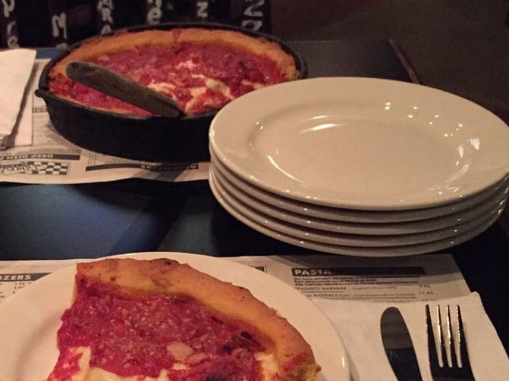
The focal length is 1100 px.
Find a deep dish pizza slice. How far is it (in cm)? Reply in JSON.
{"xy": [170, 365], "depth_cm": 62.1}
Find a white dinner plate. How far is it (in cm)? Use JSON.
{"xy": [34, 359], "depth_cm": 66.0}
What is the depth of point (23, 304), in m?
0.688
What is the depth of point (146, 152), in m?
0.903
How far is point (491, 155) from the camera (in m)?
0.786
